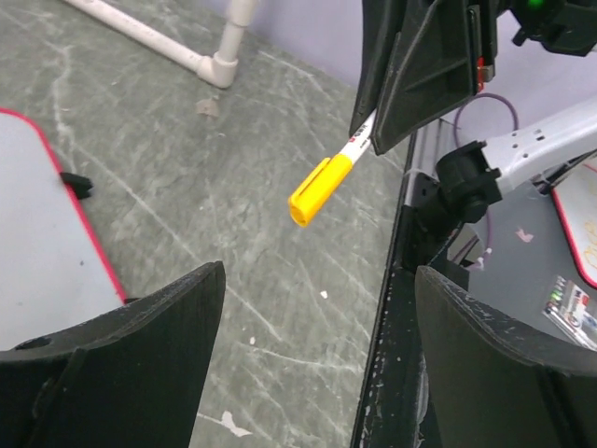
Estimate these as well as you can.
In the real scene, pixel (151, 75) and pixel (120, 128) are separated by 0.11 m, point to point.
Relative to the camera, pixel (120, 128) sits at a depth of 0.52 m.
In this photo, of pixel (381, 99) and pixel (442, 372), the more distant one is pixel (381, 99).
